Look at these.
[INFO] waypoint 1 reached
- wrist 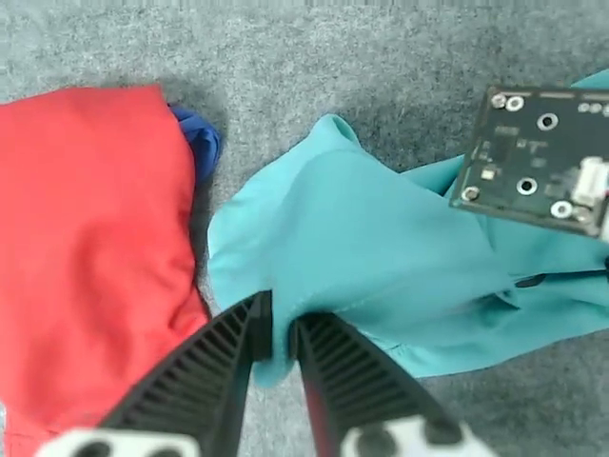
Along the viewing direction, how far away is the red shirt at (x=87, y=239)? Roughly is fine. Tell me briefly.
22 cm or so.
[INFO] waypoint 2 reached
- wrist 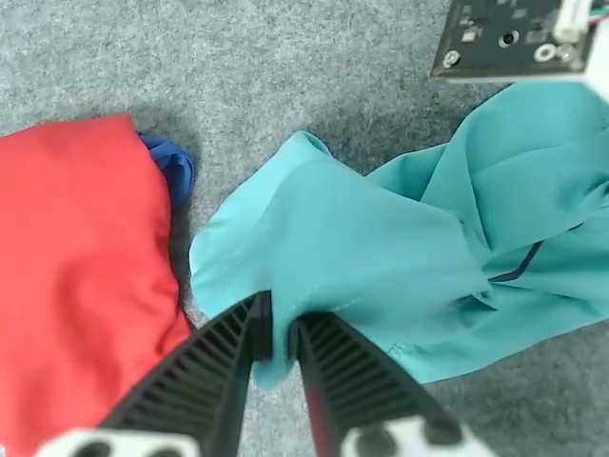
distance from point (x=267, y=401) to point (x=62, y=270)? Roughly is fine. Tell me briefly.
Around 14 cm, point to point.
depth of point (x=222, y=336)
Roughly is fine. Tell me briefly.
That's 11 cm.
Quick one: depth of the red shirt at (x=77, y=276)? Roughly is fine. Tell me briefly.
Maybe 22 cm.
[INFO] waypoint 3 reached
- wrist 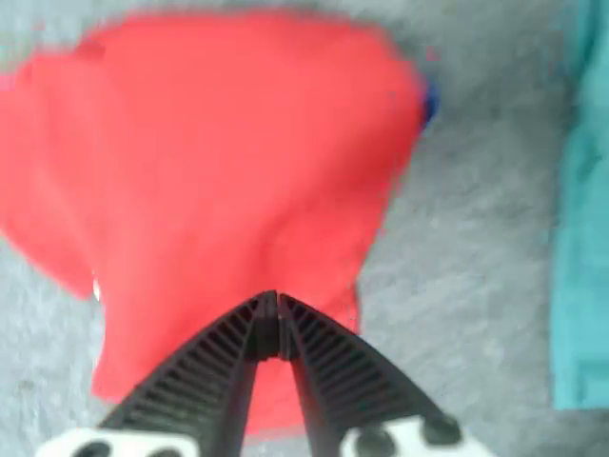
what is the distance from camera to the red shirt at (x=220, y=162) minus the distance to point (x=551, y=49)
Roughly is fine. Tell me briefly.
Around -4 cm, I think.
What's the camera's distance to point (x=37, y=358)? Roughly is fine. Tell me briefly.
The depth is 26 cm.
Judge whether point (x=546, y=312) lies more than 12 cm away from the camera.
Yes.
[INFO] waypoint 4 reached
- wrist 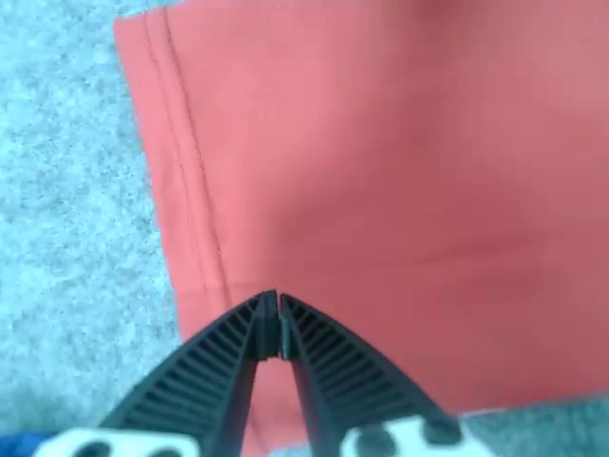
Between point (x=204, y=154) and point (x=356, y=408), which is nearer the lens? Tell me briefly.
The nearer one is point (x=356, y=408).
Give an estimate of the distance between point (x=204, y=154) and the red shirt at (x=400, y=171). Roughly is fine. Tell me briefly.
Roughly 7 cm in a straight line.
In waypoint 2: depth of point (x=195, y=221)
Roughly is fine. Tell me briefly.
The camera is 26 cm from point (x=195, y=221).
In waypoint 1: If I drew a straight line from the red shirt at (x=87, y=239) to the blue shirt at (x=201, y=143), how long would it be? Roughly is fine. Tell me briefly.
Just about 8 cm.
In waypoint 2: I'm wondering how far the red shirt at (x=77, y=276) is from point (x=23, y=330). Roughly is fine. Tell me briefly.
~4 cm
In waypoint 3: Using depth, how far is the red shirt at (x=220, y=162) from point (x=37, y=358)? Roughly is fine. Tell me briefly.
About 20 cm.
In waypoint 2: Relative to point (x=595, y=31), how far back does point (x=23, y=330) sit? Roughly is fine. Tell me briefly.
I'd say 12 cm.
